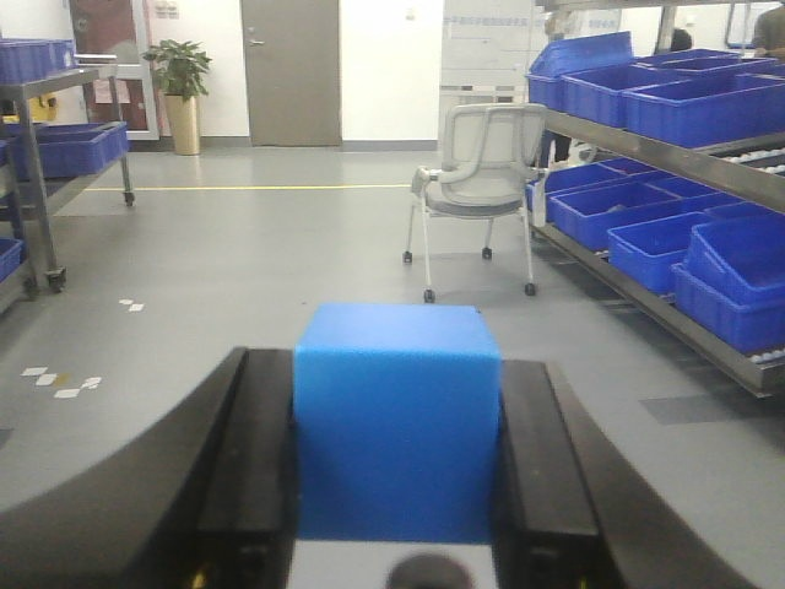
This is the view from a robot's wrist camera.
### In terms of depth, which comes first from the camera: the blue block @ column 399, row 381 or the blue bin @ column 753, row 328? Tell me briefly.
The blue block.

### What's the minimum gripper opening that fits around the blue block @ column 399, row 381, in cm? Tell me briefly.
Best guess: 3 centimeters.

